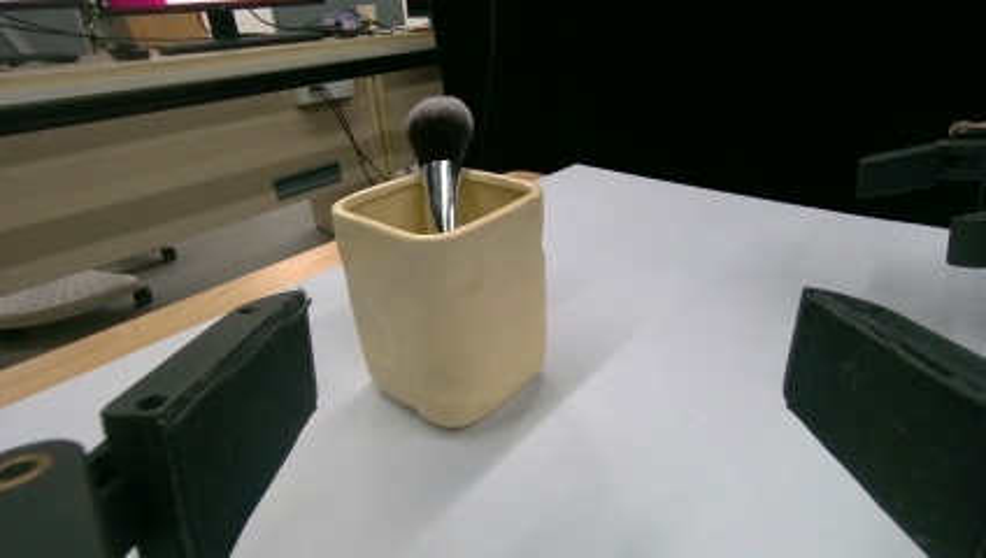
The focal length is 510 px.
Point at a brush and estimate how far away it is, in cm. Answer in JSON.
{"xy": [440, 117], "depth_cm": 25.6}
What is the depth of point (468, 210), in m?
0.281
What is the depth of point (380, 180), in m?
1.651
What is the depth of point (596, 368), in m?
0.292
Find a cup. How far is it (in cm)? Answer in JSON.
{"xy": [447, 289], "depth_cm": 20.8}
